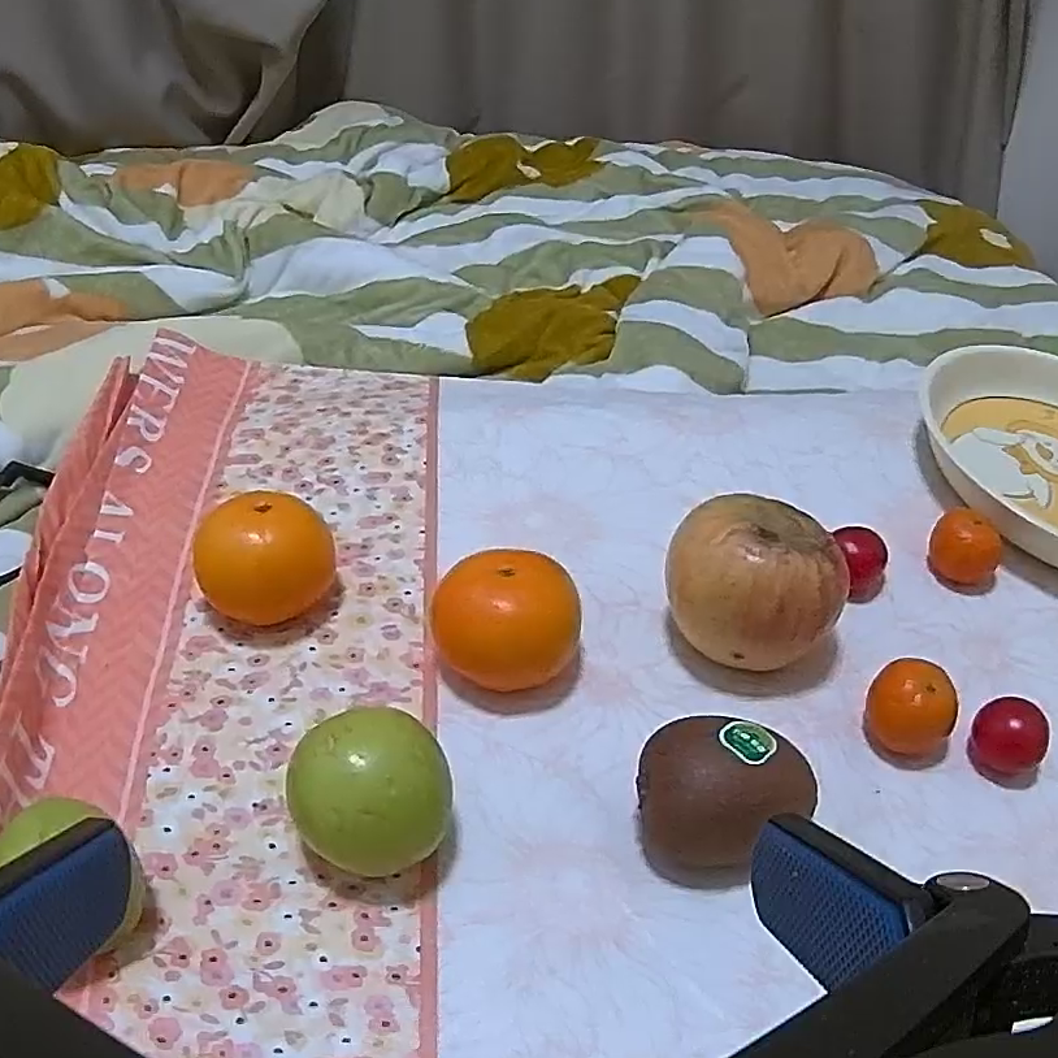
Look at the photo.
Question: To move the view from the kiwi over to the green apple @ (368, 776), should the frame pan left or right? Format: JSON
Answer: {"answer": "left"}

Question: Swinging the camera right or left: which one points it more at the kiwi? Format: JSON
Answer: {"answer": "right"}

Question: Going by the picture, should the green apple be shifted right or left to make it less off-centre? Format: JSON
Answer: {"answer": "right"}

